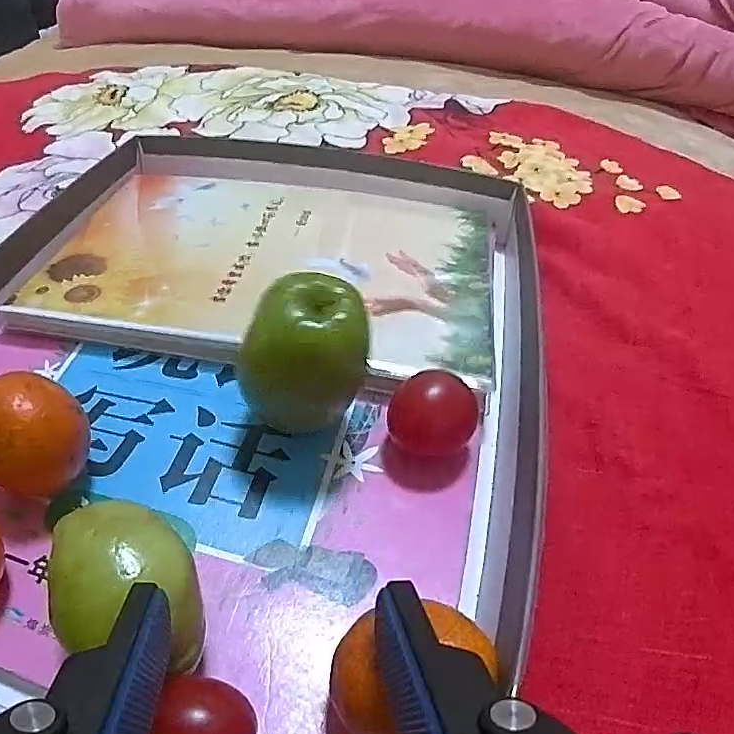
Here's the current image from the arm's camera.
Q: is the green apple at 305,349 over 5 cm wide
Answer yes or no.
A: No.
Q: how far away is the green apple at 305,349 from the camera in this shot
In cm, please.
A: Roughly 16.6 cm.
